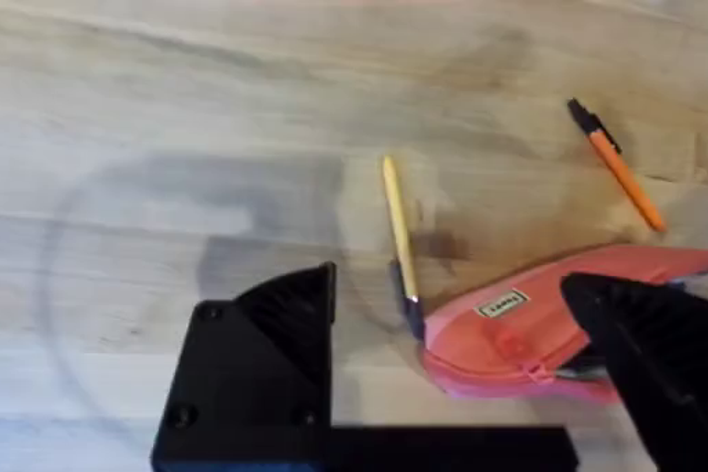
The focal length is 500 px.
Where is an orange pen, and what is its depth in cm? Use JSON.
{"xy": [603, 142], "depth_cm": 43.6}
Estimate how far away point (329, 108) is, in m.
0.404
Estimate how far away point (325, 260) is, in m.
0.398
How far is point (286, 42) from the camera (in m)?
0.400
